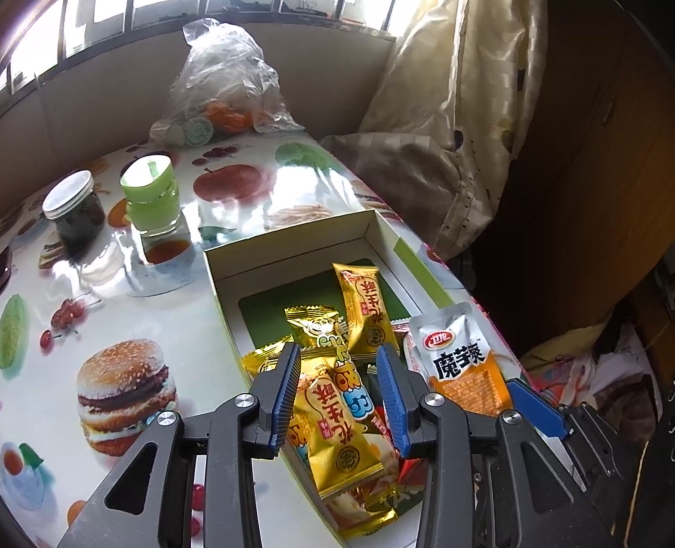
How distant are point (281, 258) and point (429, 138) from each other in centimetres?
46.5

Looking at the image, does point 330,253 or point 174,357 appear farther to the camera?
point 330,253

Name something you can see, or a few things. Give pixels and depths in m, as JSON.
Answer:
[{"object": "gold snack bar", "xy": [346, 420], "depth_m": 0.113}, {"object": "printed bench", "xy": [123, 304], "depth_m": 0.162}, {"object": "open cardboard box", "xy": [290, 240], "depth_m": 0.201}, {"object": "orange konjac pouch", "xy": [460, 368], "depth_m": 0.148}]

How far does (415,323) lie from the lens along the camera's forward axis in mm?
164

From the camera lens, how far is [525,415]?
0.12 m

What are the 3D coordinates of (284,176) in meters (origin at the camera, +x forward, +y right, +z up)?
(0.297, -0.063, 0.116)

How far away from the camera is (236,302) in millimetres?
182

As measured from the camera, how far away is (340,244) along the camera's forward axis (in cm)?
23.5

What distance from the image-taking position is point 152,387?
0.436ft

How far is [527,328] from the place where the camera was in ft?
2.38

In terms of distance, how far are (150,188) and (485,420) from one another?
0.850 ft

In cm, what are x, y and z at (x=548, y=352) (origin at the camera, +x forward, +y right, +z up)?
(61.7, 67.6, -24.3)

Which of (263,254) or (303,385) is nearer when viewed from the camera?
(303,385)

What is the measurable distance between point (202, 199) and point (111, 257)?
0.12m

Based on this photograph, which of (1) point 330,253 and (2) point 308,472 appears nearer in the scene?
(2) point 308,472

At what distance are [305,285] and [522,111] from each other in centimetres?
56.2

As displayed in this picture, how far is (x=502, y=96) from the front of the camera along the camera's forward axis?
1.202 ft

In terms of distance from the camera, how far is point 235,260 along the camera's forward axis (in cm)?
18.3
